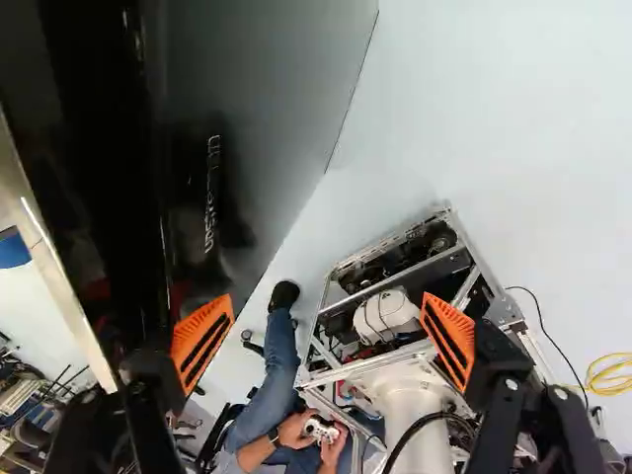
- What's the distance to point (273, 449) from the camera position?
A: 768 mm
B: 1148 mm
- A
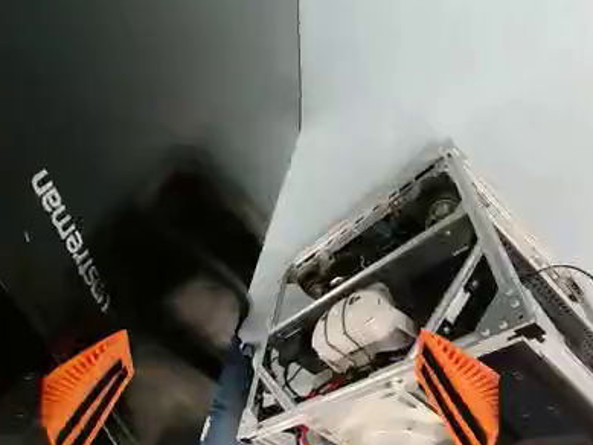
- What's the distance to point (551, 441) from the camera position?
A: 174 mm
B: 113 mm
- B
